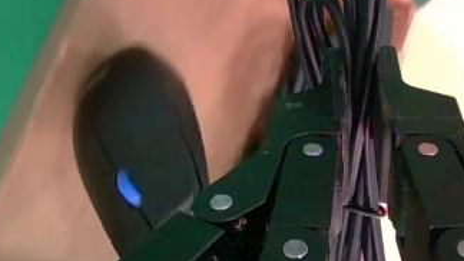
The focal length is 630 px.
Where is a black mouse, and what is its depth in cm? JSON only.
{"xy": [139, 151], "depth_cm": 28.6}
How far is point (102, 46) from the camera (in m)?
0.314
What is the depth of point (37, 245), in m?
0.300
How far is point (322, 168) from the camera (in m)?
0.109
